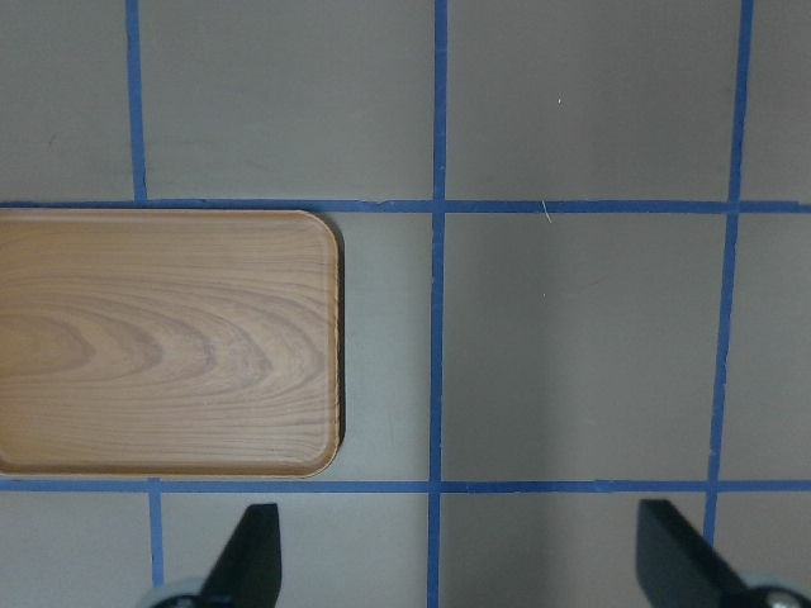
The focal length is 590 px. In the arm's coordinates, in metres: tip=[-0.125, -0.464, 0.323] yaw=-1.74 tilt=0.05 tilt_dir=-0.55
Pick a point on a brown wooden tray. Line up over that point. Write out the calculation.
Brown wooden tray: pixel (164, 343)
Where the gripper would land: (420, 346)
Error right in the image: about -0.214 m
Error up in the image: about 0.008 m
Image right, in the arm's axes = (cos(yaw), sin(yaw)) = (cos(-1.74), sin(-1.74)) = (-0.168, -0.986)
Image up, in the arm's axes = (-sin(yaw), cos(yaw)) = (0.986, -0.168)
Move = error right * image right + error up * image up = -0.214 * (-0.168, -0.986) + 0.008 * (0.986, -0.168) = (0.044, 0.210) m
Target = tip + move = (-0.125, -0.464) + (0.044, 0.210) = (-0.081, -0.254) m
Length of the move = sqrt(0.044^2 + 0.210^2) = 0.215 m
Lined up already (within 0.02 m)? 0.215 >= 0.02, so no
